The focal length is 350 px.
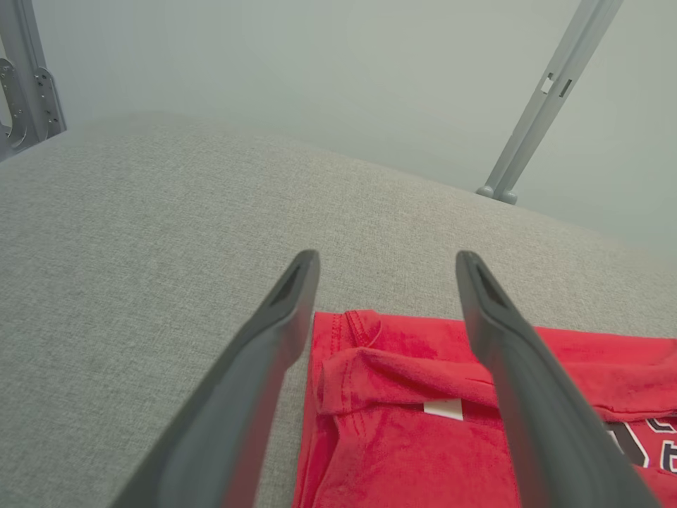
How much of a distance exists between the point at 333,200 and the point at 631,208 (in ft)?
2.587

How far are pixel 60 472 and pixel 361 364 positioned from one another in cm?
14.1

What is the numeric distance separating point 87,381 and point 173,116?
0.320 m

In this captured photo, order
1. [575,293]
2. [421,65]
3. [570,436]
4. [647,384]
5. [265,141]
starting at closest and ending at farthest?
1. [570,436]
2. [647,384]
3. [575,293]
4. [265,141]
5. [421,65]

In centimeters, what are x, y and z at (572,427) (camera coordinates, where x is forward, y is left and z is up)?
(5.7, -4.2, -3.1)

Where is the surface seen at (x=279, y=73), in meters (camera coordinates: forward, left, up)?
(0.631, 0.106, 0.332)

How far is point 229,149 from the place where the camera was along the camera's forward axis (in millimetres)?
372

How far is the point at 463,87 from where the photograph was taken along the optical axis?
606 millimetres

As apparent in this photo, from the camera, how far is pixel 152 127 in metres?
0.379

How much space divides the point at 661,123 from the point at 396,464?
2.719 feet

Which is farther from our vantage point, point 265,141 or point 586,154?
point 586,154

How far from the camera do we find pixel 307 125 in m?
0.696

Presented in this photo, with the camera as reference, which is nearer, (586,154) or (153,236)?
(153,236)

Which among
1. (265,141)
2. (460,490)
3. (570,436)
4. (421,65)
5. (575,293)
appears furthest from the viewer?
(421,65)

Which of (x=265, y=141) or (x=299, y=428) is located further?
(x=265, y=141)

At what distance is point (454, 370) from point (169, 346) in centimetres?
16.1

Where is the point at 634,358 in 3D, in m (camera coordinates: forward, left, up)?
(0.238, -0.227, -0.081)

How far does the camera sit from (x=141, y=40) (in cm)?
61.6

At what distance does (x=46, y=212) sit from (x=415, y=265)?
10.89 inches

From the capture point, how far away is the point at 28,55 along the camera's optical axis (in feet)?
2.064

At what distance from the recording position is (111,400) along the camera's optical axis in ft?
0.594

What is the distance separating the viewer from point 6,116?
670 mm

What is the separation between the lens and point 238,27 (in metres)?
0.584
